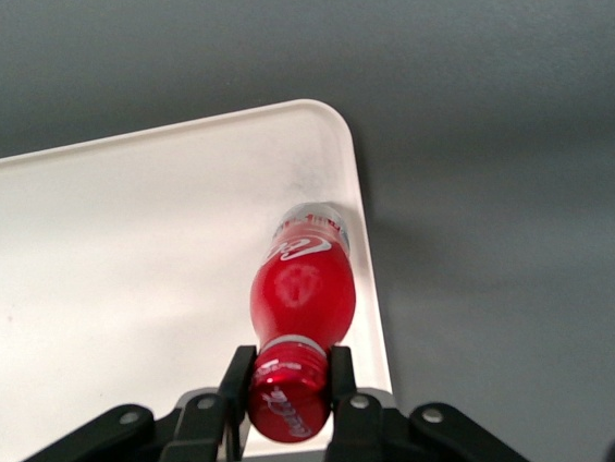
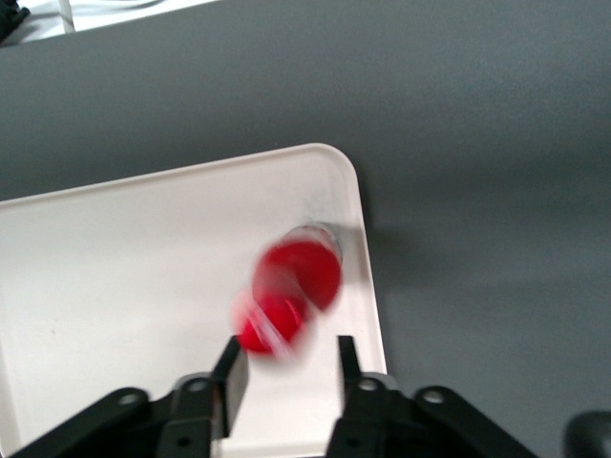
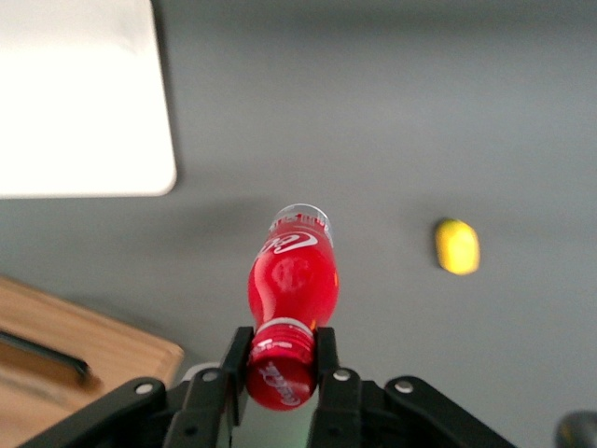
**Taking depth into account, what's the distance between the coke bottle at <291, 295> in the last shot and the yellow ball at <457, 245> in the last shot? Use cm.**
Best guess: 38.9 centimeters.

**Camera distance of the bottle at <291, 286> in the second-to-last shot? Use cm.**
16.9 centimeters or so.

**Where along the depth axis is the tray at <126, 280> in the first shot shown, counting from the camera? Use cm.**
Roughly 33.6 centimeters from the viewpoint.

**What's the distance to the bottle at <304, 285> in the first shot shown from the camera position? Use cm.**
17.8 centimeters or so.

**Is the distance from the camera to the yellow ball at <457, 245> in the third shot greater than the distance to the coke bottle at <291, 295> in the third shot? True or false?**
True.

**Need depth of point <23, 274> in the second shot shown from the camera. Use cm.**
Somewhere near 34.3 centimeters.

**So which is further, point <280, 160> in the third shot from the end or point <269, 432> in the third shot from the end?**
I'd go with point <280, 160> in the third shot from the end.

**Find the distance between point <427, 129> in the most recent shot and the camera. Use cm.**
The camera is 47.9 centimeters from point <427, 129> in the most recent shot.

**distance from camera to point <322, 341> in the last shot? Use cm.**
The depth is 13.4 centimeters.

